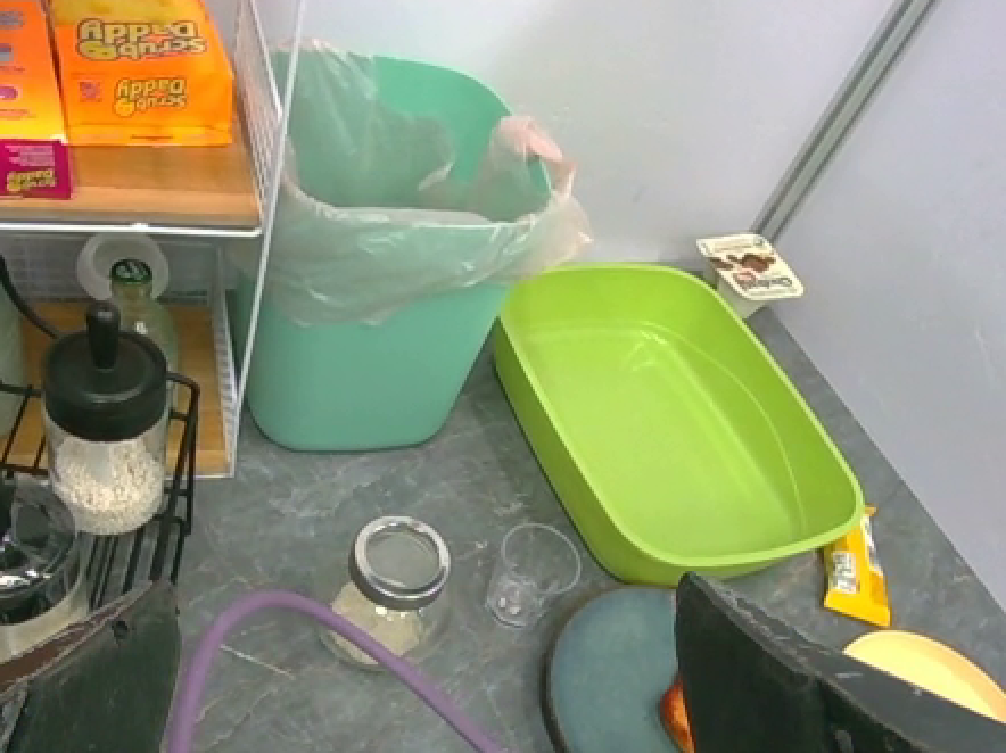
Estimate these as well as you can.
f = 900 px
> How wide does the hand have to open to take the black-lidded jar at (108, 394) in centimetres? A rough figure will do.
6 cm
> Which is nearer to us in this shot, the black-lidded jar at (108, 394) or the lime-green tub at (683, 456)?
the black-lidded jar
